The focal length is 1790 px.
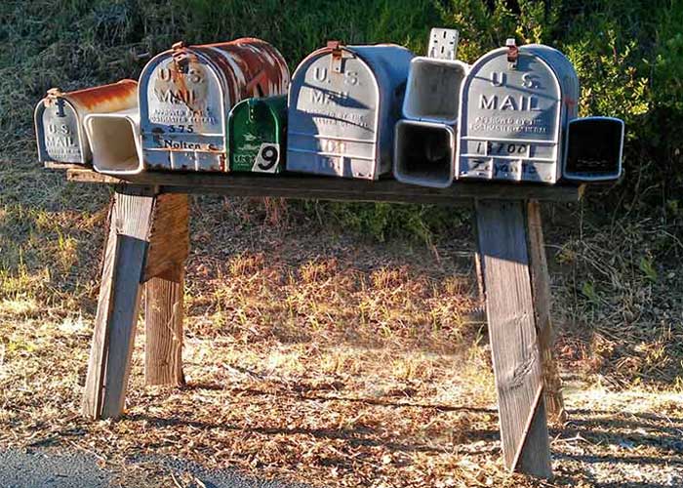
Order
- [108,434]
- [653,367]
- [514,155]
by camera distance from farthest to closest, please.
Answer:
[653,367] > [108,434] > [514,155]

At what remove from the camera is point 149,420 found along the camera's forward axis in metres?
7.09

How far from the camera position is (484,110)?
5375mm

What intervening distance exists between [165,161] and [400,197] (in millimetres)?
801

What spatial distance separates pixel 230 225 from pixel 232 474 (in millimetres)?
5404

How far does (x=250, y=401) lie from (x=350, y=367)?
1099mm

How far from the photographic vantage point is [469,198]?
5.93 metres

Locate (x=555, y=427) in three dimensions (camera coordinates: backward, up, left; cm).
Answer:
(-708, -73, -85)

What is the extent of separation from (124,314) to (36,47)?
25.3 ft

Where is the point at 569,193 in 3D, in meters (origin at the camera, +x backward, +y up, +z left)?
(-5.62, 0.16, -0.72)

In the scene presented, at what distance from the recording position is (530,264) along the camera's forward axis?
591 centimetres

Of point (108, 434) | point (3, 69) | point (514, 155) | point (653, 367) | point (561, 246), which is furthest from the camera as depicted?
point (3, 69)

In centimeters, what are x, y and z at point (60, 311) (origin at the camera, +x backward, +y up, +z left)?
(-995, -38, 156)

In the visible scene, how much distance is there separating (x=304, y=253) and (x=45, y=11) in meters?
4.57

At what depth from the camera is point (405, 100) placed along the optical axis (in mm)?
5617

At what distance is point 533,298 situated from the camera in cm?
592

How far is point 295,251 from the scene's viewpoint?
11.1 metres

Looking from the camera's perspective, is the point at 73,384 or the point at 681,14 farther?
the point at 681,14

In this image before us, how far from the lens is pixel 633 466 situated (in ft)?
21.4

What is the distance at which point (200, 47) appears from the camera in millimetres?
6086

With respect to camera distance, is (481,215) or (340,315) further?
(340,315)

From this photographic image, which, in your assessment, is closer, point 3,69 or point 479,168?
point 479,168

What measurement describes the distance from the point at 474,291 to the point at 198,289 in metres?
1.61
